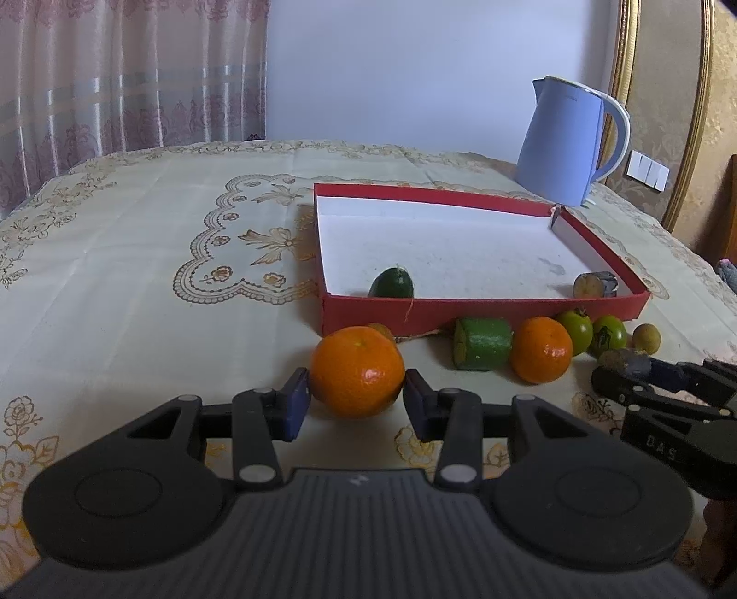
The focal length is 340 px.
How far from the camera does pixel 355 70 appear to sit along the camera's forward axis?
103.3cm

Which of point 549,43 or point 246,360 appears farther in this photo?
point 549,43

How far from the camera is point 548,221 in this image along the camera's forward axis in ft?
1.30

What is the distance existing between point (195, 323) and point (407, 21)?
3.868 ft

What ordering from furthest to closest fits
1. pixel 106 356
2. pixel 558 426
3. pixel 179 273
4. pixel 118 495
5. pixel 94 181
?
pixel 94 181 > pixel 179 273 > pixel 106 356 > pixel 558 426 > pixel 118 495

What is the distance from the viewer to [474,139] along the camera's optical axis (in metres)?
1.07

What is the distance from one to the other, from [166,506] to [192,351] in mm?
157

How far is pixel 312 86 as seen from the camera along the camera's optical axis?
110.0cm

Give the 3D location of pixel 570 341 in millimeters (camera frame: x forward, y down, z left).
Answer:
(187, 31, -134)

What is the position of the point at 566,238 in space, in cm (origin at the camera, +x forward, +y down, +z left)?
(37.2, -6.8, -26.1)

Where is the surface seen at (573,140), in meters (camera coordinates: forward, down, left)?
(0.472, -0.265, -0.375)

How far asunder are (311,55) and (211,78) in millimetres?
369

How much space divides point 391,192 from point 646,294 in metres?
0.28

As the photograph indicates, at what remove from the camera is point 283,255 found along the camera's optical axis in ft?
0.93

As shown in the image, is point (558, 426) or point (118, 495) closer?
point (118, 495)

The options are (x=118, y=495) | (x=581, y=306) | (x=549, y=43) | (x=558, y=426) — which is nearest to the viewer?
(x=118, y=495)

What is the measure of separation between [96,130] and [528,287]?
932 millimetres

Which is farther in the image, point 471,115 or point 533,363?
point 471,115

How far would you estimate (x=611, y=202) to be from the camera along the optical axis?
64.2cm

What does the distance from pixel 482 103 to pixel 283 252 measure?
1045 mm

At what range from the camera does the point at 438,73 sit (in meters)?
0.97

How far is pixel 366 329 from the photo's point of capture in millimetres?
152

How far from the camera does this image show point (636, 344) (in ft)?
0.74
